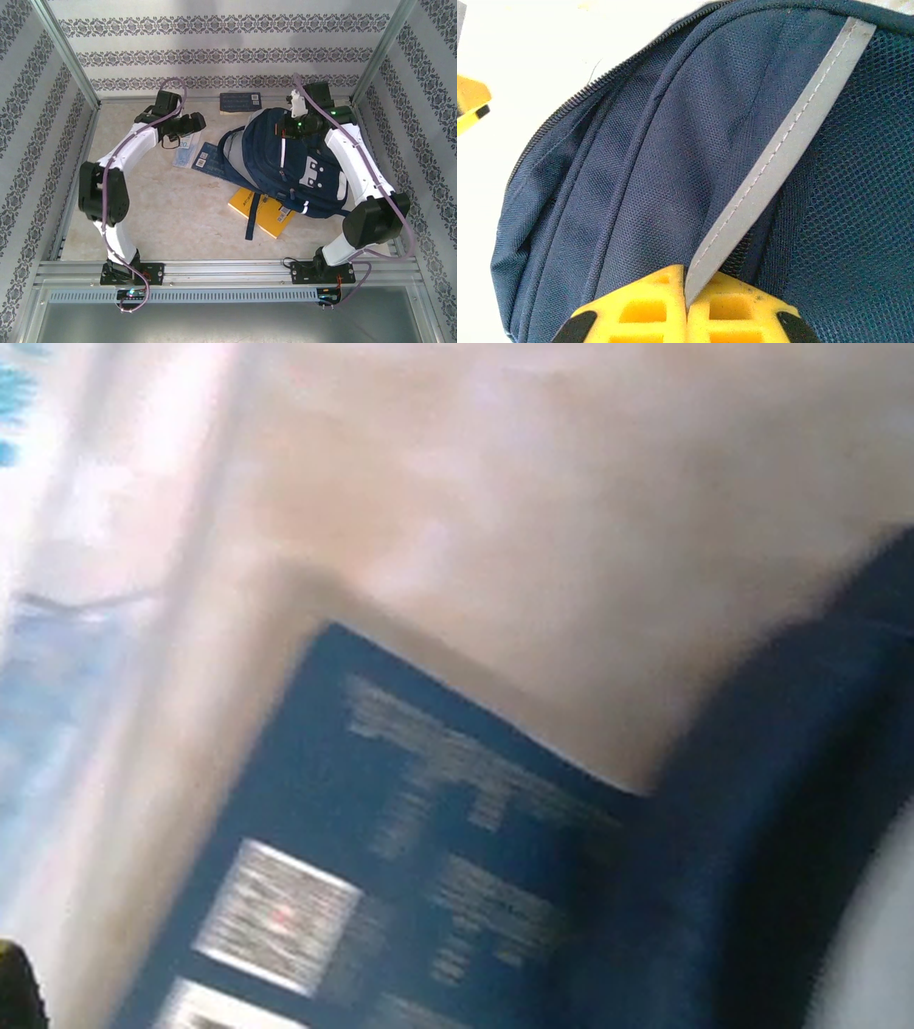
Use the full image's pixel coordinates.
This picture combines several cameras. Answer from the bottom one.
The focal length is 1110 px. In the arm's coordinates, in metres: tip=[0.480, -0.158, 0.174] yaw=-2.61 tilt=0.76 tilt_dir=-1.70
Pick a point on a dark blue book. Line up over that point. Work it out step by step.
Dark blue book: pixel (400, 985)
Where the gripper would land: (116, 844)
Offset right in the picture ≈ 0.061 m
Offset up in the picture ≈ -0.032 m
Picture right, in the arm's axes = (cos(yaw), sin(yaw)) = (cos(-2.61), sin(-2.61)) = (-0.862, -0.507)
Picture up, in the arm's axes = (-sin(yaw), cos(yaw)) = (0.507, -0.862)
Move = offset right × picture right + offset up × picture up = 0.061 × (-0.862, -0.507) + (-0.032) × (0.507, -0.862) = (-0.069, -0.003) m
Goal = tip + move = (0.480, -0.158) + (-0.069, -0.003) = (0.411, -0.161) m
Length of the move = √((-0.069)² + (-0.003)²) = 0.069 m
Lined up before moving (within 0.02 m)? 0.069 ≥ 0.02, so no
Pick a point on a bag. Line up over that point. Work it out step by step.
Bag: pixel (791, 847)
Where the gripper would land: (116, 844)
Offset right in the picture ≈ 0.124 m
Offset up in the picture ≈ -0.001 m
Picture right, in the arm's axes = (cos(yaw), sin(yaw)) = (cos(-2.61), sin(-2.61)) = (-0.862, -0.507)
Picture up, in the arm's axes = (-sin(yaw), cos(yaw)) = (0.507, -0.862)
Move = offset right × picture right + offset up × picture up = 0.124 × (-0.862, -0.507) + (-0.001) × (0.507, -0.862) = (-0.107, -0.062) m
Goal = tip + move = (0.480, -0.158) + (-0.107, -0.062) = (0.373, -0.220) m
Length of the move = √((-0.107)² + (-0.062)²) = 0.124 m
Lined up before moving (within 0.02 m)? 0.124 ≥ 0.02, so no
